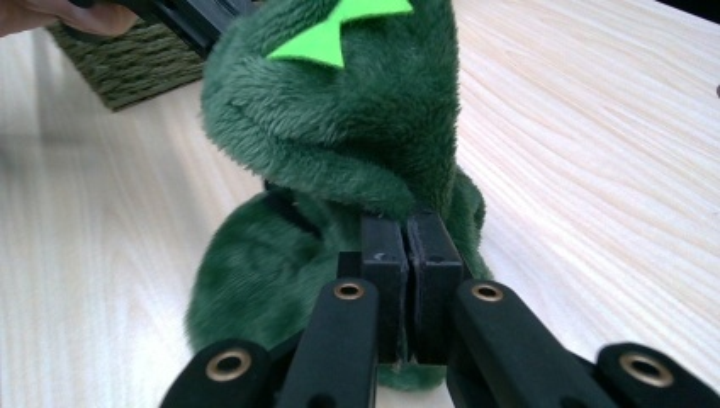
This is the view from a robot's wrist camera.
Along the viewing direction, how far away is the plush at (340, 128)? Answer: 8.5 cm
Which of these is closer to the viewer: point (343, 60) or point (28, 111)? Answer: point (343, 60)
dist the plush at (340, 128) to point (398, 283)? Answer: 3.7 cm
